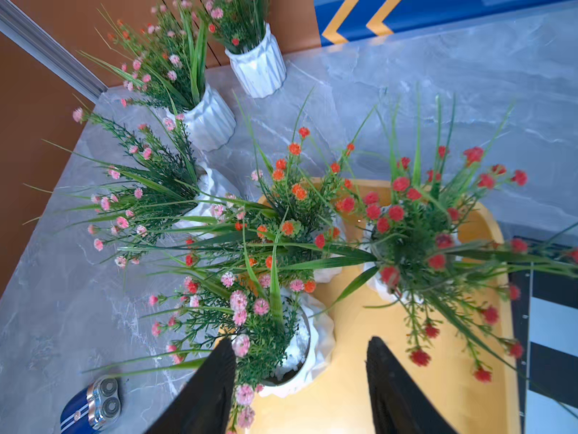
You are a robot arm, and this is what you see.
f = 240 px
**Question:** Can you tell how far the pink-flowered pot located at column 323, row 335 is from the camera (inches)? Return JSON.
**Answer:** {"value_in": 9.2}

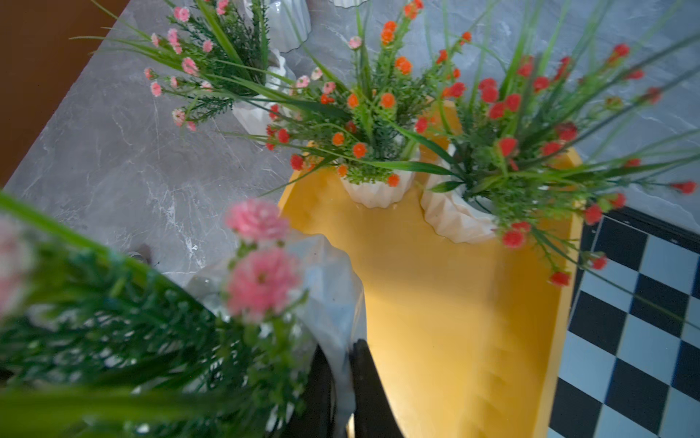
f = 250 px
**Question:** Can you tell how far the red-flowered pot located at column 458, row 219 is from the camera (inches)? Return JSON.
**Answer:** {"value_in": 8.7}

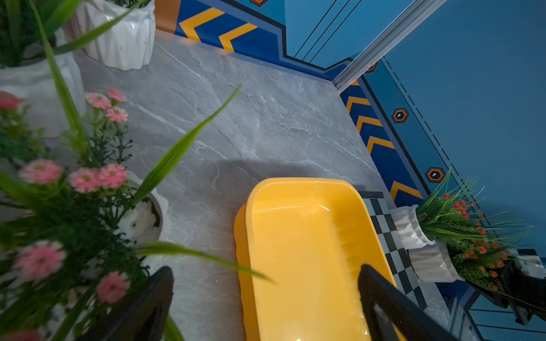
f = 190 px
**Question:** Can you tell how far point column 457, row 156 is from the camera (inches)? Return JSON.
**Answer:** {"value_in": 20.8}

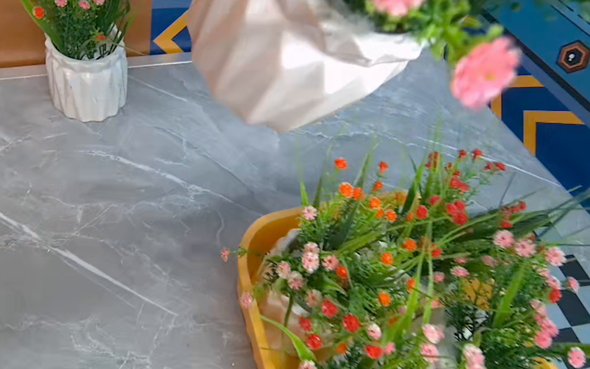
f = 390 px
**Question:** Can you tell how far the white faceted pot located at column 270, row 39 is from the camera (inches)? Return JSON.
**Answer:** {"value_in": 5.6}

